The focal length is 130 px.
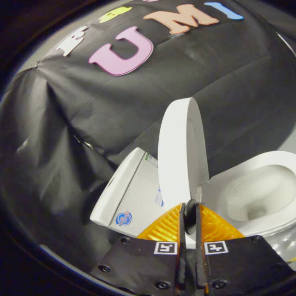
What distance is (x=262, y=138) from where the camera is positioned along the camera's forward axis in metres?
0.585

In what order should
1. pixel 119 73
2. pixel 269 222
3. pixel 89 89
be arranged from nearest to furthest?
pixel 269 222 → pixel 119 73 → pixel 89 89

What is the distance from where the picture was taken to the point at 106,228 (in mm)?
426

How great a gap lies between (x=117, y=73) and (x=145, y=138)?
421mm

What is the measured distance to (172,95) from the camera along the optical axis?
58.0cm

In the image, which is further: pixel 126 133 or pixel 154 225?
pixel 126 133

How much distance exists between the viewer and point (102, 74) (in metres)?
0.574

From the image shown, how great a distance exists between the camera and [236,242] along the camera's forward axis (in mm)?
50

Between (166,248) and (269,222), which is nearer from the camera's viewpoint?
(166,248)

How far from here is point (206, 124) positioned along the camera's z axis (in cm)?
61.2

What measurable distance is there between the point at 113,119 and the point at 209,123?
0.493 meters

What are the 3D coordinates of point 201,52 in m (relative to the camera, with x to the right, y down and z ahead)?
(0.194, -0.525, 0.445)

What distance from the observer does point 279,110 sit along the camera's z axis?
48.1 cm

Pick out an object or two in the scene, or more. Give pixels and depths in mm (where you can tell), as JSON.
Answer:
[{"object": "tank", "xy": [128, 193], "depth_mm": 366}, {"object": "toilet lid", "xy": [181, 152]}]

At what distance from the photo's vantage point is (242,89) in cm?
48.9

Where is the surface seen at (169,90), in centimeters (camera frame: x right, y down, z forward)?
(8.3, -30.6, 57.2)

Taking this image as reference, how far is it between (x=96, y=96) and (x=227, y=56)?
689 millimetres

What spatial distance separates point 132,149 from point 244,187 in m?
0.585
